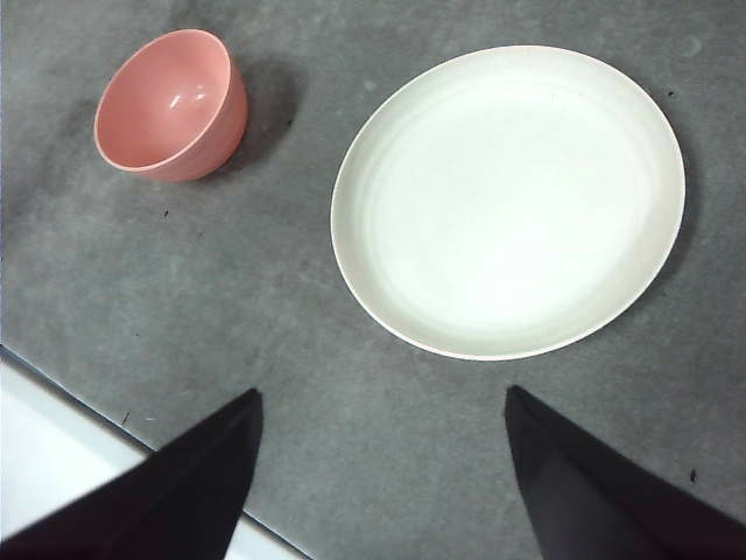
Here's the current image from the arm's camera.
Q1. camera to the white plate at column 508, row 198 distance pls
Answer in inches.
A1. 12.7 inches.

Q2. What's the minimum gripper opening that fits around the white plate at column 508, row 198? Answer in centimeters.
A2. 20.0 centimeters.

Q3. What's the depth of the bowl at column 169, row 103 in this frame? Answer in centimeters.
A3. 42.5 centimeters.

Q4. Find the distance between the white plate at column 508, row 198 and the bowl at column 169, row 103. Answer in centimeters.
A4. 28.4 centimeters.

